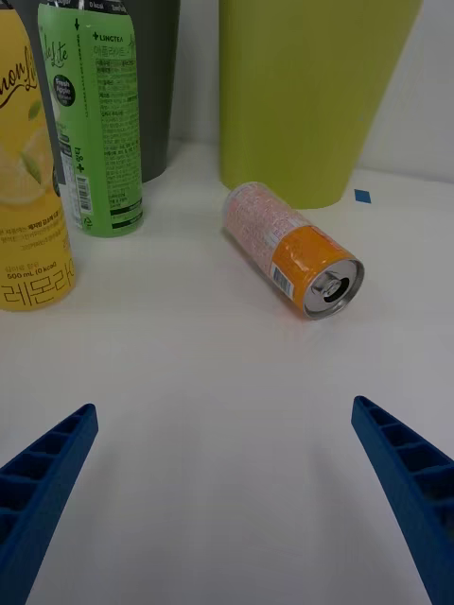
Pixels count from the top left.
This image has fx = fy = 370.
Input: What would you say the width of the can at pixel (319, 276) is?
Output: 51 mm
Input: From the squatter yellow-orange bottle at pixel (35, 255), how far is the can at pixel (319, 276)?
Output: 180 mm
